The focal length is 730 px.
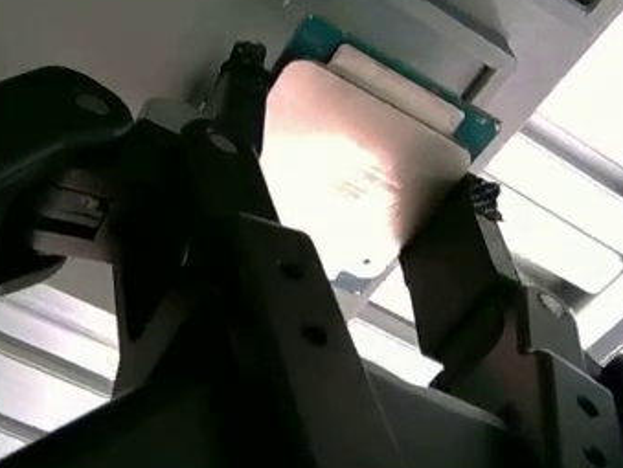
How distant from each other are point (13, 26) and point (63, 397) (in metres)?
0.14

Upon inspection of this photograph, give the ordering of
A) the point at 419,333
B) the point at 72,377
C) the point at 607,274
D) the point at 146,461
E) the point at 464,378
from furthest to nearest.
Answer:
the point at 72,377, the point at 607,274, the point at 419,333, the point at 464,378, the point at 146,461

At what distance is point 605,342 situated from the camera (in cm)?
24.3

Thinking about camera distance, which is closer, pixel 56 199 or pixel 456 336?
pixel 56 199

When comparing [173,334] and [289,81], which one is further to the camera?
[289,81]

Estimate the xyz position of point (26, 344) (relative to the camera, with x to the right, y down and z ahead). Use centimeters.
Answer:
(-9.8, 3.8, 25.0)

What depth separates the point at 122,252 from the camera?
0.356ft

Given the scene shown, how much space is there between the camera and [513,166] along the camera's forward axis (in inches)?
8.08

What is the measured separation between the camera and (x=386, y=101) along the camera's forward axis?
0.448ft

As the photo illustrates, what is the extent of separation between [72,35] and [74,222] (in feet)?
0.29

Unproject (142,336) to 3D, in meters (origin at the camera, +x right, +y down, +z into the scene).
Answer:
(-0.023, 0.014, 0.099)

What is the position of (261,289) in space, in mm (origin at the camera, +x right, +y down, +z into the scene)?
(-6, 6, 81)

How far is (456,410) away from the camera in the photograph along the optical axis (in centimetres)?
9.1

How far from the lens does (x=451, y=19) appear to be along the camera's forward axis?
16.2 cm

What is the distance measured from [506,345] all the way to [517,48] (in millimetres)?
91

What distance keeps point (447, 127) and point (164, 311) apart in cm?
7.1

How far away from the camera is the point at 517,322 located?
11.5 cm

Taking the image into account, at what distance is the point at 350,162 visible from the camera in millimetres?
142

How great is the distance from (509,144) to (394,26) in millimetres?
56

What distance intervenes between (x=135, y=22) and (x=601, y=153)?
13.0cm

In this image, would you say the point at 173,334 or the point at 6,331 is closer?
the point at 173,334

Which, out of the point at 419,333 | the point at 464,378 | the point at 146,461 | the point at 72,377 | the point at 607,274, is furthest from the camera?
the point at 72,377

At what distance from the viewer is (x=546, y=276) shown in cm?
23.0
